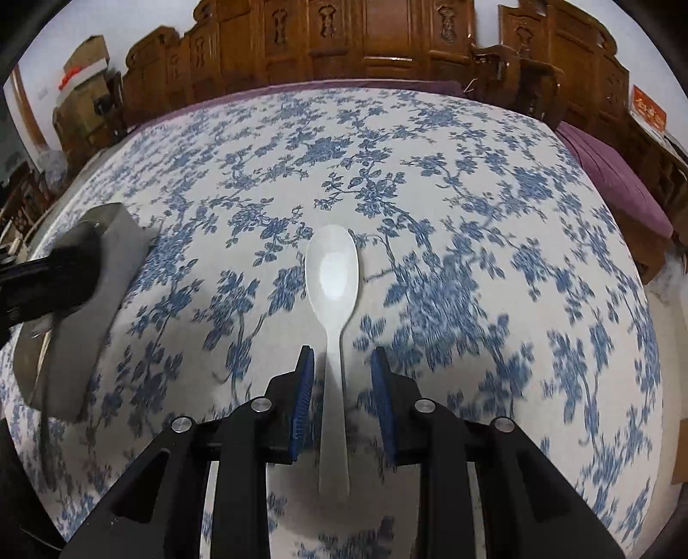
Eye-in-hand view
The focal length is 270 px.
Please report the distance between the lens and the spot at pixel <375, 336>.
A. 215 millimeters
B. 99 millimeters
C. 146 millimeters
C.
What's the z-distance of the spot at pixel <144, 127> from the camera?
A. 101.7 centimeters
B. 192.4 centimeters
A.
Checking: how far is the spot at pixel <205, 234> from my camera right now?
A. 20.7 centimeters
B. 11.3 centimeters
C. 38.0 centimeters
A.
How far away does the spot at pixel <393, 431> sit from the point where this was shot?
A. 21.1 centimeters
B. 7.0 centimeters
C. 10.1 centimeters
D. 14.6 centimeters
B.
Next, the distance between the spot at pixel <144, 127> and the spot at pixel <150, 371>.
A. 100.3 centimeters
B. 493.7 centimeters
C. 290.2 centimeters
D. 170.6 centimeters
D.
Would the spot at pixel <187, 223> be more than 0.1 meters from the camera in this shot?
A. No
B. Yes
B.
